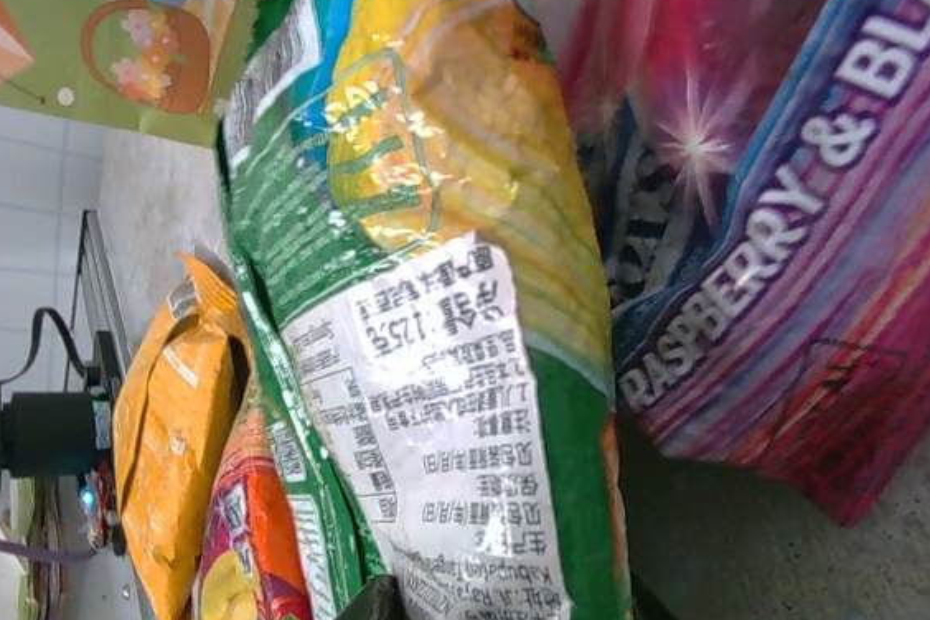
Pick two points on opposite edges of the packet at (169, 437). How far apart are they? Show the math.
Physical size ≈ 13.6 cm
Edge pixels: (139, 575), (207, 268)
Apparent size = √((207 - 139)² + (575 - 268)²) = 314 px
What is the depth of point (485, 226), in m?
0.060
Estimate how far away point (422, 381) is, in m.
0.069
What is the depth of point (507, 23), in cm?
6.2
